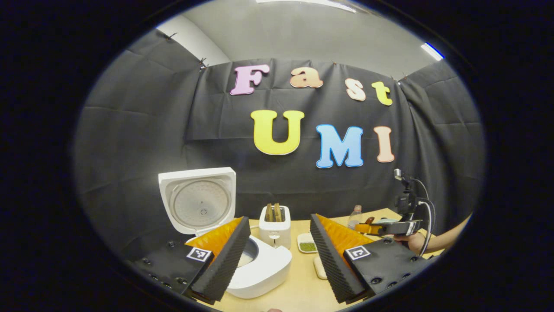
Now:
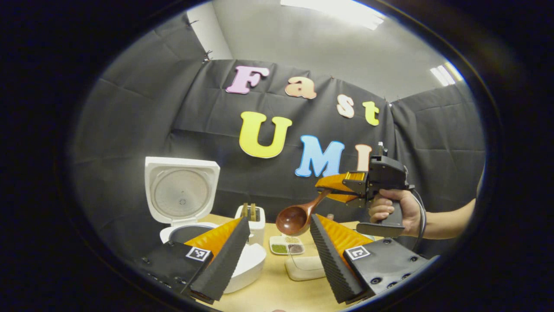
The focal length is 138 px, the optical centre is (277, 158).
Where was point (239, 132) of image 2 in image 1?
[252, 132]
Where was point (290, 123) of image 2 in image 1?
[302, 115]
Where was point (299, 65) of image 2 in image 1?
[298, 56]
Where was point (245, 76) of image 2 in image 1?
[246, 76]
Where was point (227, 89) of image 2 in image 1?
[232, 92]
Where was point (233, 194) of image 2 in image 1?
[257, 196]
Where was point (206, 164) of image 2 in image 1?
[221, 171]
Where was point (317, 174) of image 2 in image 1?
[339, 163]
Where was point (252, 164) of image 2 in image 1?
[271, 162]
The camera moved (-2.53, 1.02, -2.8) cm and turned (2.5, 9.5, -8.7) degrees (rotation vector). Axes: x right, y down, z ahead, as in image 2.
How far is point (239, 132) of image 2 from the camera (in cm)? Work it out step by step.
Match in image 1: (252, 132)
Lens distortion: small
Without the rotation = (252, 132) rotated by (-2.5, -9.5, 8.7) degrees = (232, 132)
Disparity in x = 232 - 239 = -7 px, too small to triangulate
Depth ≈ 90.8 cm
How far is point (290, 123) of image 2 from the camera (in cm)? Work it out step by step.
Match in image 1: (302, 115)
Lens distortion: too large to triangulate
Depth ≈ 94.9 cm
